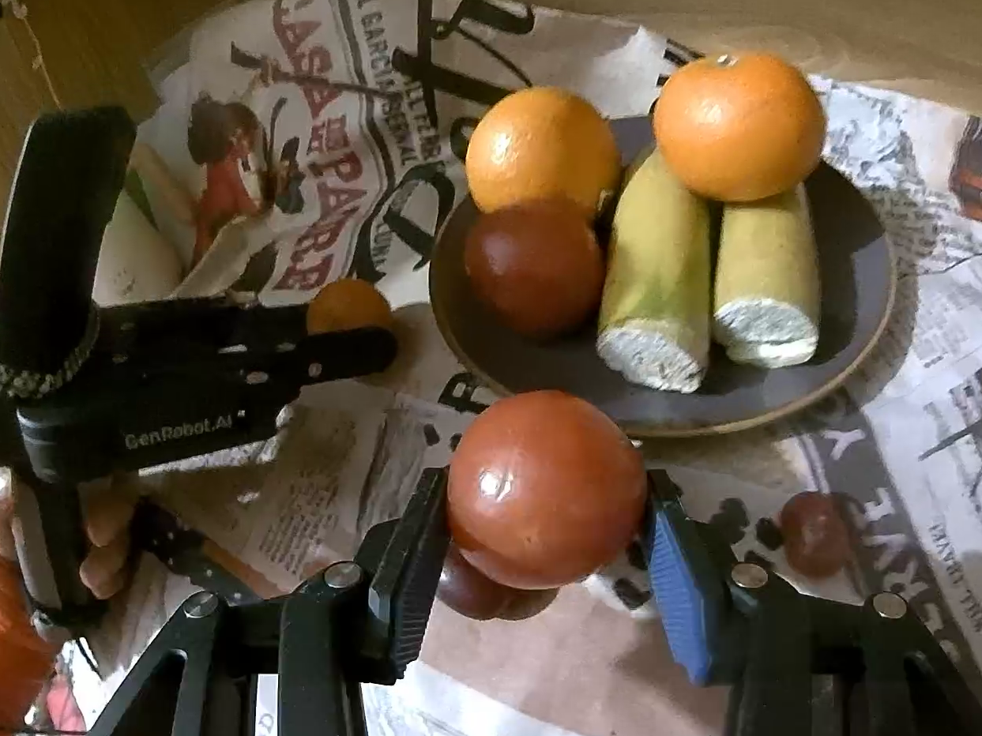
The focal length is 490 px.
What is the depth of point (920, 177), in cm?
21.0
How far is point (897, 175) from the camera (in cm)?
21.3
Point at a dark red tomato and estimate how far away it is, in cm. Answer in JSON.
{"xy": [533, 267], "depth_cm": 15.4}
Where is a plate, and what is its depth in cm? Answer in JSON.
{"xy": [854, 316], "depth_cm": 14.4}
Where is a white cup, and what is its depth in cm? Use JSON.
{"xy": [147, 228], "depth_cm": 29.9}
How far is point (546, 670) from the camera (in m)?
0.12
